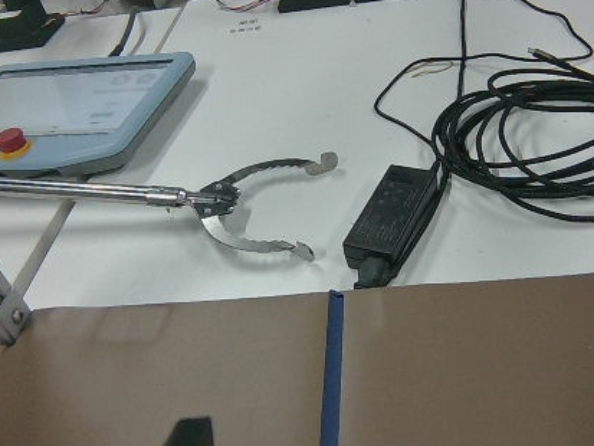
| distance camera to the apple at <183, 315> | Can't see any apple. |
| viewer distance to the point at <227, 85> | 0.83 m. |
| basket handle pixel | Not in the image. |
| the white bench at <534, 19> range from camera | 0.79 m. |
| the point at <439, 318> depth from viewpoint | 0.40 m. |
